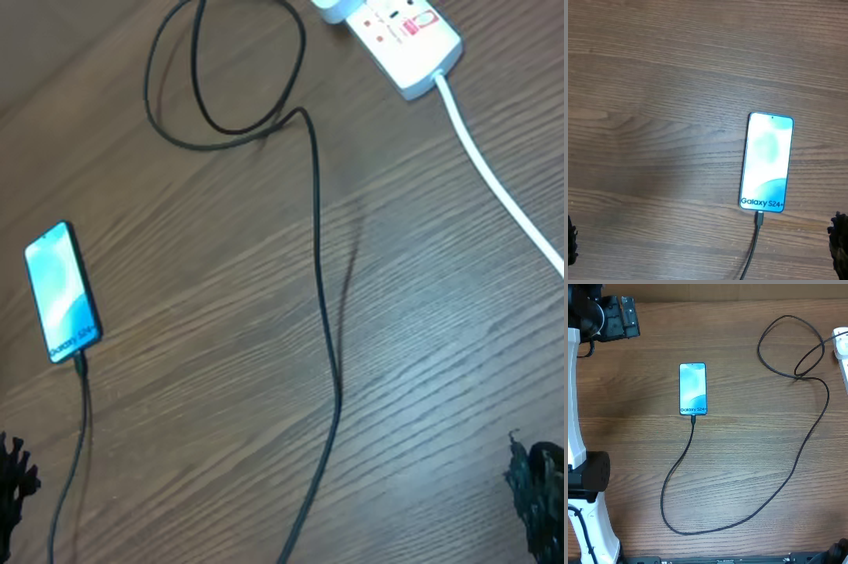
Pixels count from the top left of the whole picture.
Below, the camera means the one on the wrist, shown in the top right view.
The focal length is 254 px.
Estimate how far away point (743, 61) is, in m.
0.419
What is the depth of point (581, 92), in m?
0.390
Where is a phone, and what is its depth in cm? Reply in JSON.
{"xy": [765, 162], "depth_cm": 41.1}
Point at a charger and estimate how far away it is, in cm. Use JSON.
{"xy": [758, 222], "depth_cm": 41.0}
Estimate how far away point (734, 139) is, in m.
0.414
